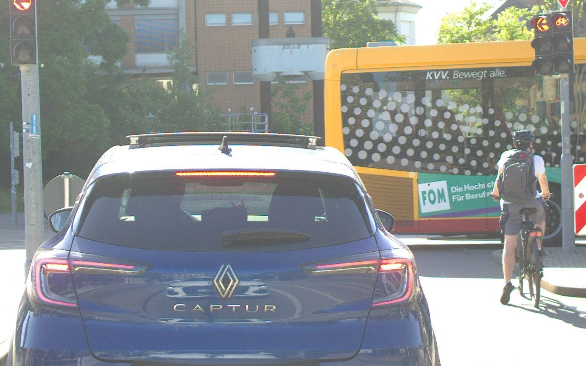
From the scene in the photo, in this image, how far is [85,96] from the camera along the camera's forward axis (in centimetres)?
5431

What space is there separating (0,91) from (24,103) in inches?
49.4

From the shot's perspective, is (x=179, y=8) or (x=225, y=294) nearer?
(x=225, y=294)

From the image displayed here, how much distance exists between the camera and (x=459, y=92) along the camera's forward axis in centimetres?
2199

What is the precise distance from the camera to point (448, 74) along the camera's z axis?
19.4 m

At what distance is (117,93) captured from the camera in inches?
2437

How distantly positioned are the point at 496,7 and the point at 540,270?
59.6 meters

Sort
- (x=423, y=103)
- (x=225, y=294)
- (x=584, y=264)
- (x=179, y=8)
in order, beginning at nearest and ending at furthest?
(x=225, y=294), (x=584, y=264), (x=423, y=103), (x=179, y=8)

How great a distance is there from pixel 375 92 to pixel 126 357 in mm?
17540

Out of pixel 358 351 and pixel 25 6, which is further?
pixel 25 6

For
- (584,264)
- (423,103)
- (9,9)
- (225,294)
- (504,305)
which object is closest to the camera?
(225,294)

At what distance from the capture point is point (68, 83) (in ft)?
171

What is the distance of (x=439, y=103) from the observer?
19385 mm

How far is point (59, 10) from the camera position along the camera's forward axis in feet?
177

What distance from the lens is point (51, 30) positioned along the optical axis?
2093 inches

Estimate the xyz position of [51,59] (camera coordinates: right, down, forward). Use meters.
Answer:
(-10.10, -5.15, 53.59)

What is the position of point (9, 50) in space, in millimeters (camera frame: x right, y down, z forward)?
(-11665, -5409, 52630)

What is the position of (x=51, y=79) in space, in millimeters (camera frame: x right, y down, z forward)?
(-9855, -4177, 52128)

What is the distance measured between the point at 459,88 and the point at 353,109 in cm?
183

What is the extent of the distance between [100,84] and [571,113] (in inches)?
1726

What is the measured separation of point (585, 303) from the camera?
13.0 metres

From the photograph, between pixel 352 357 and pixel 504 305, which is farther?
pixel 504 305

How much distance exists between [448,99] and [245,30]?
6074 centimetres
